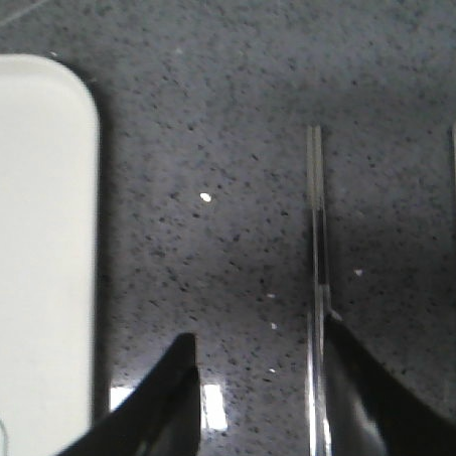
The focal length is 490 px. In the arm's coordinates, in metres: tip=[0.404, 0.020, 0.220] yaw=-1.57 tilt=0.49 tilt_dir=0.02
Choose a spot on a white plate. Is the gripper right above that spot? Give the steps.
White plate: pixel (17, 125)
Spot straight below the gripper: (265, 331)
Error right in the image ≈ -0.112 m
Error up in the image ≈ 0.096 m
Image right, in the arm's axes = (cos(yaw), sin(yaw)) = (cos(-1.57), sin(-1.57)) = (0.001, -1.000)
Image up, in the arm's axes = (-sin(yaw), cos(yaw)) = (1.000, 0.001)
Move = error right × image right + error up × image up = -0.112 × (0.001, -1.000) + 0.096 × (1.000, 0.001) = (0.096, 0.112) m
Target = tip + move = (0.404, 0.020) + (0.096, 0.112) = (0.500, 0.132) m
Length of the move = √(0.096² + 0.112²) = 0.148 m
Lined up (within 0.02 m)? 0.148 ≥ 0.02, so no
